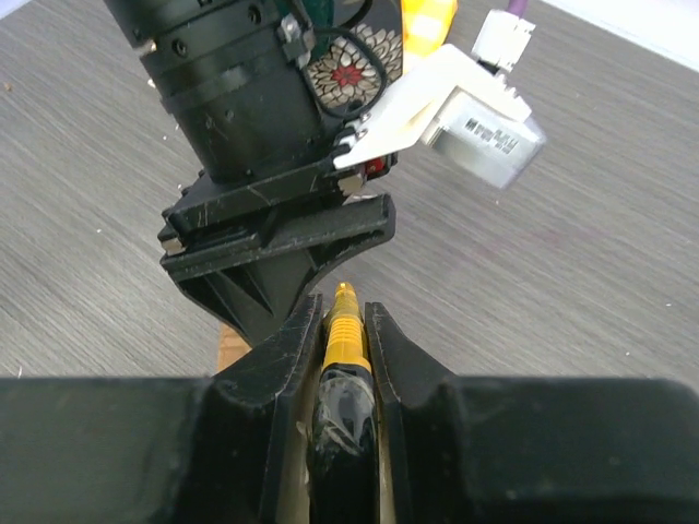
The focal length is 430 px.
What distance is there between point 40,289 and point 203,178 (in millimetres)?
224

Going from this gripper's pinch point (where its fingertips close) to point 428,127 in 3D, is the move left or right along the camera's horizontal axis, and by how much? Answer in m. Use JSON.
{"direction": "right", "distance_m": 0.031}

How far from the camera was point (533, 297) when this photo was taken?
1.095 ft

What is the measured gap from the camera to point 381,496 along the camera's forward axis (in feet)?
0.240

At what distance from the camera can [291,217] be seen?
0.586 feet

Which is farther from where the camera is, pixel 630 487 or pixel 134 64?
pixel 134 64

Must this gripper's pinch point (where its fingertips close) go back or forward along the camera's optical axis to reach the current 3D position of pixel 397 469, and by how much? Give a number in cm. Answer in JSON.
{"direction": "back", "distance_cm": 9.3}

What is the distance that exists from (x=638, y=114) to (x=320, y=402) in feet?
1.533

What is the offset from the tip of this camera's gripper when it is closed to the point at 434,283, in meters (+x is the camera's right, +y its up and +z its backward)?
(0.068, 0.001, -0.186)

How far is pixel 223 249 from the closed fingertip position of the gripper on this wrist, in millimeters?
58

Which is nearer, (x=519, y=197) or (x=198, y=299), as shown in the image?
(x=198, y=299)

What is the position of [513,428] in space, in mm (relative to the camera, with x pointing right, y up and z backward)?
(12, -12, -31)

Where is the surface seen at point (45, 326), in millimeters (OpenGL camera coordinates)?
(-226, -48, -312)

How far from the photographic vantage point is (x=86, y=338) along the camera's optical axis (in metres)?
0.310

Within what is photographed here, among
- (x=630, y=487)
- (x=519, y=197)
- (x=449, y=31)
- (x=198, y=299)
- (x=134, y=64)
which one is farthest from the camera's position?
(x=449, y=31)

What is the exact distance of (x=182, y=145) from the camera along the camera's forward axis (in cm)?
38.1

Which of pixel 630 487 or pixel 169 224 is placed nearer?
pixel 630 487

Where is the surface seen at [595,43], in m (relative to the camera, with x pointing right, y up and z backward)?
(0.260, 0.233, -0.450)

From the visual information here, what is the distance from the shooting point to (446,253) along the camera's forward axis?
0.347 m

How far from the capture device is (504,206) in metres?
0.366

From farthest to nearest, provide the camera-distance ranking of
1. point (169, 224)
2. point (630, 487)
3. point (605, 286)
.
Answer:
1. point (605, 286)
2. point (169, 224)
3. point (630, 487)

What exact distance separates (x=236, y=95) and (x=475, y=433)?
0.152 metres

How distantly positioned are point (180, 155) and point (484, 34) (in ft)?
0.944

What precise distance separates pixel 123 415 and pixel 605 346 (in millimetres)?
360

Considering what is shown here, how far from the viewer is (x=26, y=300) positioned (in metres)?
0.320

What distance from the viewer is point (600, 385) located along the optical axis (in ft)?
0.110

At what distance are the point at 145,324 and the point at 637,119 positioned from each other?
477mm
